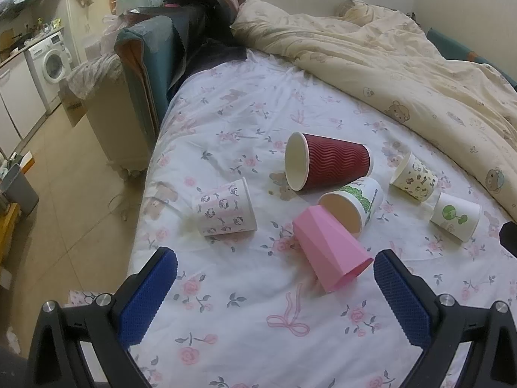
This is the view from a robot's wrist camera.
Query: To reach the cartoon-print cup located at 222,209, which way would the dark red ribbed cup located at 318,162 need to slide across the image, right or left?
[1] right
[2] left
Result: [2] left
Query: Does the dark red ribbed cup located at 318,162 come in narrower than 30 millimetres?
[1] Yes
[2] No
Result: [2] No
Query: Robot gripper fingers open to 50 millimetres: is the cartoon-print cup located at 222,209 too wide to fit between them?
[1] Yes
[2] No
Result: [1] Yes
